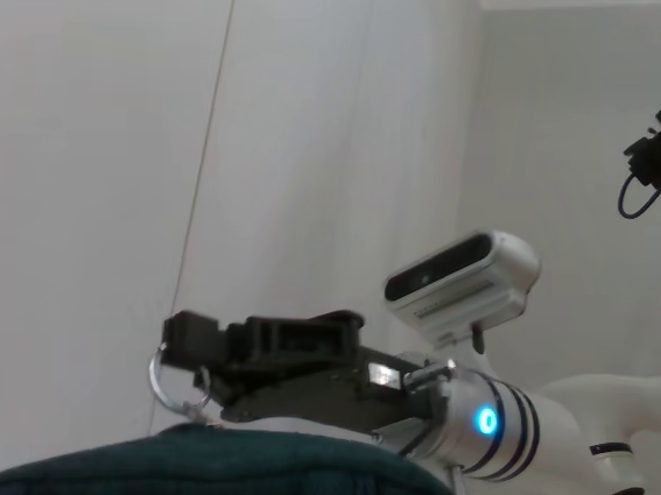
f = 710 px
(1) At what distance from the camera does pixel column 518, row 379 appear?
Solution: 1.68m
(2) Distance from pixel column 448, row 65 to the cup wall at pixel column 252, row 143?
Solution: I can't spot any cup wall.
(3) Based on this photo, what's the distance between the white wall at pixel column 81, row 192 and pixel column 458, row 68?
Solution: 1.21m
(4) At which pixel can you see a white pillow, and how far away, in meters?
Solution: I can't tell, because I don't see any white pillow.
